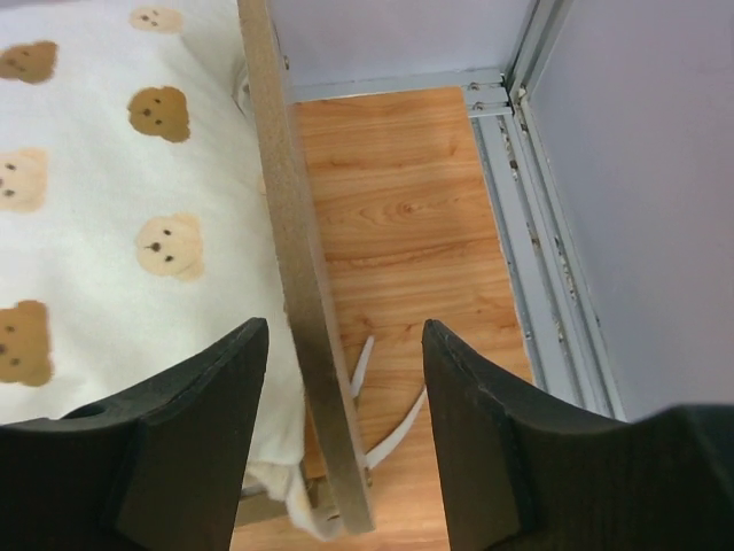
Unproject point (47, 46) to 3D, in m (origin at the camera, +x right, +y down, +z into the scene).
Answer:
(-0.188, -0.134, 0.262)

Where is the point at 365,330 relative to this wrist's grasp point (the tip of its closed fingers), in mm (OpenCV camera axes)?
(8, 33, 258)

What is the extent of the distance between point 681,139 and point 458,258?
197mm

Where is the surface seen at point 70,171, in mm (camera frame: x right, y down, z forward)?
(-151, -52, 227)

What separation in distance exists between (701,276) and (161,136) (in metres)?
0.367

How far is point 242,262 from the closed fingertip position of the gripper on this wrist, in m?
0.109

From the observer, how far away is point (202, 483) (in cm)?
9.0

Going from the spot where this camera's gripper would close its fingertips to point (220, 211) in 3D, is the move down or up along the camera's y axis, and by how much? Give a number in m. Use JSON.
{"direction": "up", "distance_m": 0.053}

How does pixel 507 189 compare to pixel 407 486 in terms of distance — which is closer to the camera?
pixel 407 486

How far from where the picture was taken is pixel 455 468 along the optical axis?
0.099 metres

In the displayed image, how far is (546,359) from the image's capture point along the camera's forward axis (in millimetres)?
408

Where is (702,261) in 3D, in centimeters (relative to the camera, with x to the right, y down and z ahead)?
(23.8, -0.8, 31.0)

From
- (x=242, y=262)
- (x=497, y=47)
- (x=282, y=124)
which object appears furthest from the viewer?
(x=497, y=47)

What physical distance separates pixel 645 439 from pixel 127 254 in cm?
23.1

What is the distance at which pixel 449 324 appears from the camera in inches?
16.09

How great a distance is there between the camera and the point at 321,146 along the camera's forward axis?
0.482m

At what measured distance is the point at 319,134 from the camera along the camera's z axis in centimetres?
48.7

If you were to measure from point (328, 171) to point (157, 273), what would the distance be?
0.920ft

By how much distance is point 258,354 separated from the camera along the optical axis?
0.450 feet

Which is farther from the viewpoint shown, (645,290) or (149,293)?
(645,290)

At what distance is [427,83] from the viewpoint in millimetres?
524

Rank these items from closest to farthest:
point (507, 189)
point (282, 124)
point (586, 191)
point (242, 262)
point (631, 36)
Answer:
point (282, 124) → point (242, 262) → point (631, 36) → point (586, 191) → point (507, 189)

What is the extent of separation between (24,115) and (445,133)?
0.375 m

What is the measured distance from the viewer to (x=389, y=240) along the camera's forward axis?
440 mm

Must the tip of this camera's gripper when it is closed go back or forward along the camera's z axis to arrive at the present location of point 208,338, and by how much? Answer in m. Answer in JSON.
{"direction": "forward", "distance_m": 0.069}

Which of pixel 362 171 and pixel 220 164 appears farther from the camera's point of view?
pixel 362 171

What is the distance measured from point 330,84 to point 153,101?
307 millimetres
